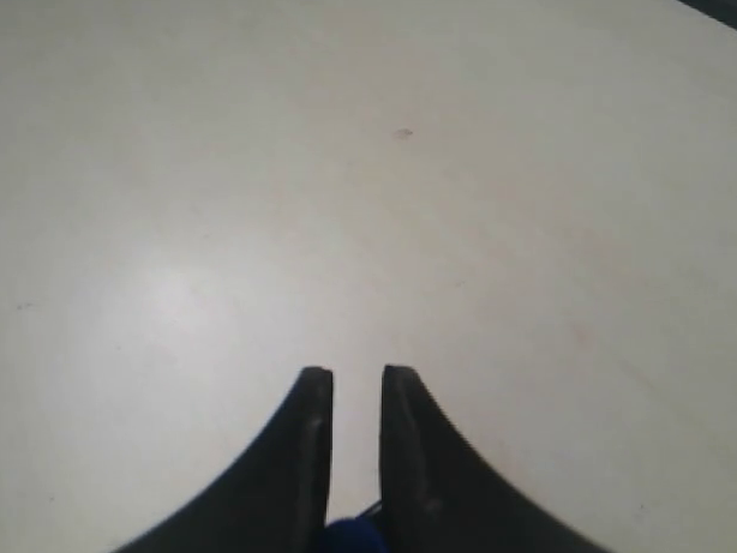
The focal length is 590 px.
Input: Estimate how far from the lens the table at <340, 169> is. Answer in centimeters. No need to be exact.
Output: 30
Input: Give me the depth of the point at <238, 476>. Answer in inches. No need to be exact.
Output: 3
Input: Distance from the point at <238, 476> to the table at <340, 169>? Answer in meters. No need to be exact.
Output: 0.24
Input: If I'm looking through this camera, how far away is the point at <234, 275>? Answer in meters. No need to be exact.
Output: 0.27
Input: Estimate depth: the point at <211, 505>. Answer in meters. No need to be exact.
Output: 0.07
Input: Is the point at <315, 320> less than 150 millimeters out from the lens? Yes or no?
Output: no
